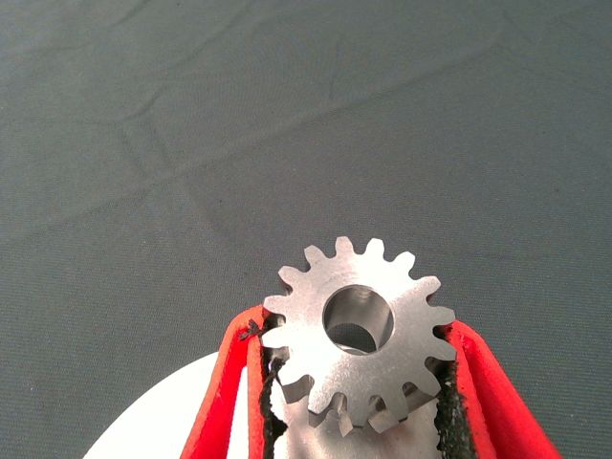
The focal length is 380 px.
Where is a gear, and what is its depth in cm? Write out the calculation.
Position in the image: (366, 292)
Opposite edges: (330, 258), (397, 423)
Size in the image = sqrt((397 - 330)^2 + (423 - 258)^2) = 178 px
Real size ≈ 3.8 cm
Distance from the camera = focal length * real size / size in the image = 380 * 3.8 / 178 = 8.1 cm
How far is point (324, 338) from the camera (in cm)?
7.9
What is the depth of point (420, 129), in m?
0.196
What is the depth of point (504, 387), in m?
0.070
